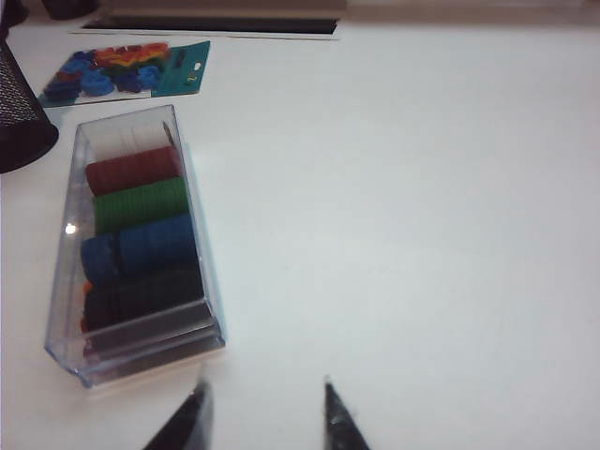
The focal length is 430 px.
(1) What depth does the camera see the surface at [335, 398] at?
Solution: 20.6 cm.
(2) How far back from the lens is the surface at [130, 70]?
Solution: 47.0 cm.
(3) Estimate how far from the lens the surface at [160, 363] is.
Solution: 22.4 cm.
(4) What's the depth of the surface at [182, 113] in this frame?
Solution: 41.7 cm.
(5) What is the depth value of the surface at [299, 154]?
Solution: 35.5 cm.
(6) Is the surface at [205, 202] nearer than 55 cm to the camera or not? Reply YES or NO.
Solution: YES.
